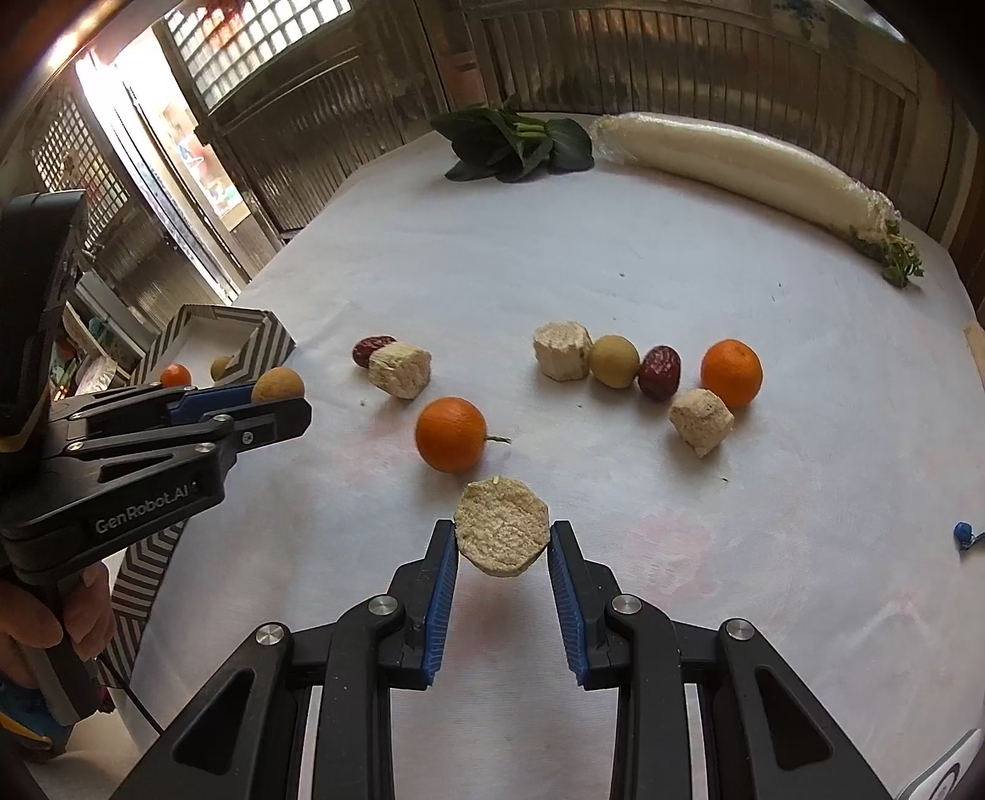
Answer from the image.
1. In comparison with the dark red fruit seen at <658, 376>, is the pale round slice seen at <500, 520> positioned left or right in the photo?
left
2. Give the horizontal direction the orange seen at <730, 365> has to move in to be centred in the image.
left
3. Is the pale round slice seen at <500, 520> broader than 1.4 centimetres?
Yes
